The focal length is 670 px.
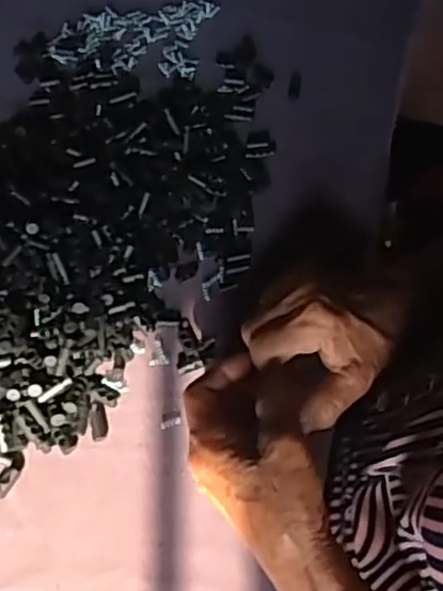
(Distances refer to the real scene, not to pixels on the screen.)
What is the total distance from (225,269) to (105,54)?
242 millimetres

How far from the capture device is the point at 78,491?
0.462 m

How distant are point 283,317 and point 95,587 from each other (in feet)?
0.632

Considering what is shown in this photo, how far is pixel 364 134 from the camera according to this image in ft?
1.776

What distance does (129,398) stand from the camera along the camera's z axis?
1.573 feet

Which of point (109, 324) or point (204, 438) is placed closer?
point (204, 438)

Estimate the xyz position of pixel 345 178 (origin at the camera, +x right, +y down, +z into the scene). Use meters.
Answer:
(0.100, -0.095, 0.531)

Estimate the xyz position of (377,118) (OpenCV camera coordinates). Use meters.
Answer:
(0.132, -0.149, 0.545)

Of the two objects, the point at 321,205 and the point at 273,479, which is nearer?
the point at 273,479

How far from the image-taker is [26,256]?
492mm

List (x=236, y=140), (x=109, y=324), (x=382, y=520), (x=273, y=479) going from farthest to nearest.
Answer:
(x=236, y=140)
(x=109, y=324)
(x=382, y=520)
(x=273, y=479)

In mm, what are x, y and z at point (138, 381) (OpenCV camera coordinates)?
(-55, 55, 483)

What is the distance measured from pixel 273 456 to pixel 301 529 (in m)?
0.037

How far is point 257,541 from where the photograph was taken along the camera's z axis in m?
0.369

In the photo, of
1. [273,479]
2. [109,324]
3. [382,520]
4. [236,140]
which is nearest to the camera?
[273,479]

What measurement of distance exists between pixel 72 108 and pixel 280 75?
18.3cm

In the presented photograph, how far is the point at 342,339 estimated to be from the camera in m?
0.416

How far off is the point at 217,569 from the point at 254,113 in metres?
0.336

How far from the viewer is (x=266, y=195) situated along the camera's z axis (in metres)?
0.529

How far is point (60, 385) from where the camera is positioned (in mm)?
472

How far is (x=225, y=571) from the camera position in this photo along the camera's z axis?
0.442m

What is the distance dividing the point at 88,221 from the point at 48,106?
0.466ft

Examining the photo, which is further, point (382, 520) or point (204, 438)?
point (382, 520)
